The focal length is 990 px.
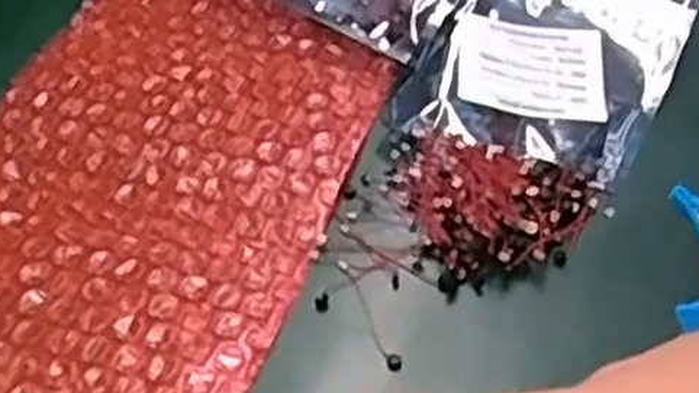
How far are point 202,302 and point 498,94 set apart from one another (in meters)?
0.134

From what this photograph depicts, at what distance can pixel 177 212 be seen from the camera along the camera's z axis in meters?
0.363

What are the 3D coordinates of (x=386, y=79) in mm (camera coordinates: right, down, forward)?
(15, -48, 401)

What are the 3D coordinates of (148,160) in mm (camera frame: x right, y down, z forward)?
(-73, -14, 378)

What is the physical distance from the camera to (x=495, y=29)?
39.7 cm

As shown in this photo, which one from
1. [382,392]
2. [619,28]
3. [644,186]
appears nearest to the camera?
[382,392]

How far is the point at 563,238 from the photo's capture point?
0.340 m

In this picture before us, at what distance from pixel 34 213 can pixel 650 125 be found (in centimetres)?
23.1

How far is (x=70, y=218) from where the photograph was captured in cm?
36.5

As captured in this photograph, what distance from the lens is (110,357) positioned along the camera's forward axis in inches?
12.77

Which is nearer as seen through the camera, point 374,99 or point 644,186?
point 644,186

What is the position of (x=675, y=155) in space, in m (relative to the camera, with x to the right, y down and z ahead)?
(0.127, -0.016, 0.373)

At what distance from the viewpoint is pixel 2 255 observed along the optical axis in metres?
0.353

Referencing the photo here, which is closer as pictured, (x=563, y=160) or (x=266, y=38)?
(x=563, y=160)

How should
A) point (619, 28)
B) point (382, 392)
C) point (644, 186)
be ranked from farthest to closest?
point (619, 28)
point (644, 186)
point (382, 392)

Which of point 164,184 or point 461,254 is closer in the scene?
point 461,254

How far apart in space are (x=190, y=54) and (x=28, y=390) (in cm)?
15.6

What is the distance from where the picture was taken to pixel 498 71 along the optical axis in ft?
1.261

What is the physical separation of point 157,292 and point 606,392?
6.84 inches

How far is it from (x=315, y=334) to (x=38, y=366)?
8.4cm

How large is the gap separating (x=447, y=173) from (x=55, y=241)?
0.136 meters

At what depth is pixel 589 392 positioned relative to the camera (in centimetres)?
21.4

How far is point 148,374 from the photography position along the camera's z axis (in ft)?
1.045
